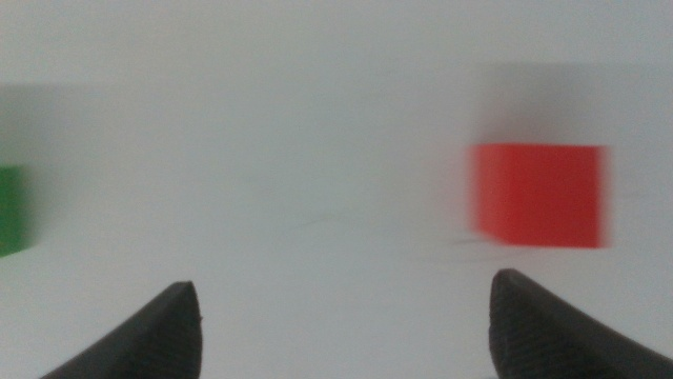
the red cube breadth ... 1.7 inches
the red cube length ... 2.5 inches
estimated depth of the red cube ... 8.1 inches
